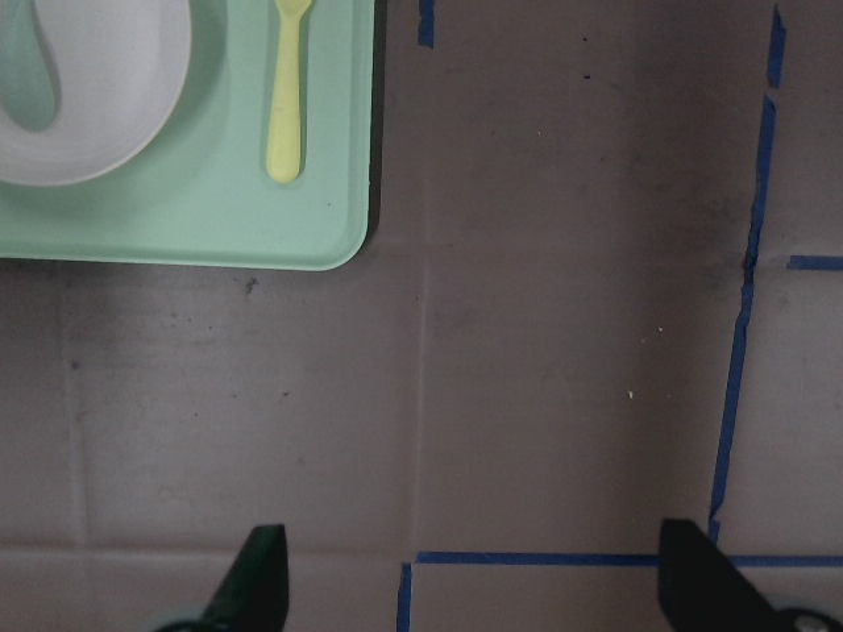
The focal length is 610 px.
> Would you say the fork at [285, 117] is less than 20 centimetres from the gripper's fingertips? True or false?
false
> whats the distance gripper tips -> the spoon at [28, 86]
Give it in centimetres.
41.1
> What is the plate at [119, 55]'s position relative to the fingertips, in the tool frame in centimetres? Use signs: + is right and down and forward.
-21.1, -20.2, 25.2
